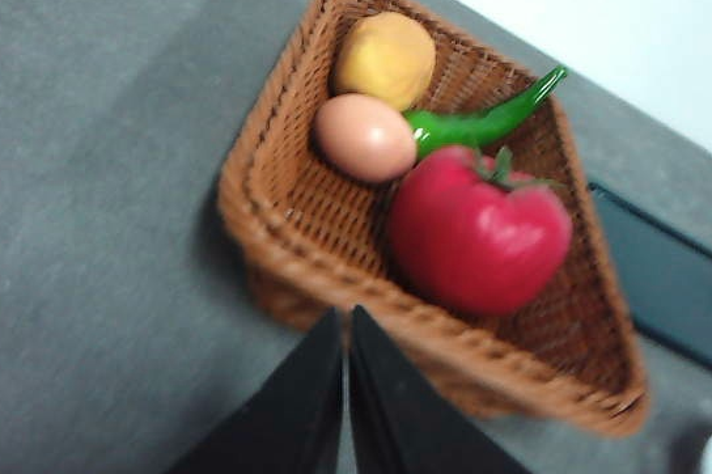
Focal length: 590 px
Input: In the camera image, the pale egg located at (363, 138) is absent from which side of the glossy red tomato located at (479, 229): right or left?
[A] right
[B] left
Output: A
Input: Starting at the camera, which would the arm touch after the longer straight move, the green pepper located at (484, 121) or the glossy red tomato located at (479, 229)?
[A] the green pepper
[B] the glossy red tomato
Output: A
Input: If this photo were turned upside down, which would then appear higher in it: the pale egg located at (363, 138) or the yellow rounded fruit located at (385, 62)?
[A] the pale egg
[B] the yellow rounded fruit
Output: A
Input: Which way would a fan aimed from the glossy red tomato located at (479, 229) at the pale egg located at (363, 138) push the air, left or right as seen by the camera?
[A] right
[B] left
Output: B
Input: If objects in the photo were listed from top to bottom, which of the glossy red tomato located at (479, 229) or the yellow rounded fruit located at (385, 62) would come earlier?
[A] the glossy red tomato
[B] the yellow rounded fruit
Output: B
